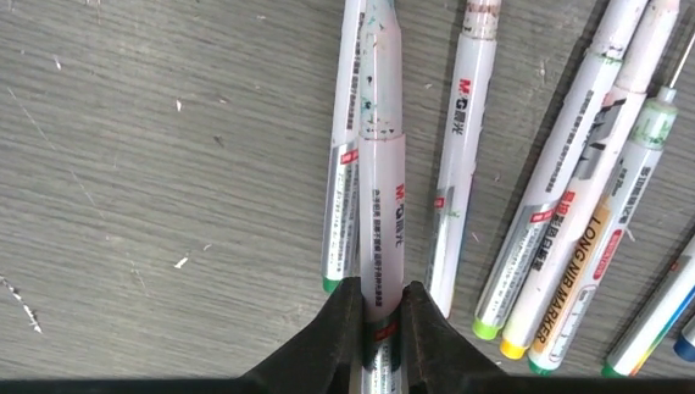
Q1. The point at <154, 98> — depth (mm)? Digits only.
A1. 160

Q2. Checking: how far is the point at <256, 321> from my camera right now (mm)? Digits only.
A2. 198

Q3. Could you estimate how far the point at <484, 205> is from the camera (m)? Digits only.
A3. 0.165

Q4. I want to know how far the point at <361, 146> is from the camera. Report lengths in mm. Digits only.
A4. 121

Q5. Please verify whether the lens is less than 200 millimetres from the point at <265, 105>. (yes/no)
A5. yes

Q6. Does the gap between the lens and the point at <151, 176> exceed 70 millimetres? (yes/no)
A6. yes

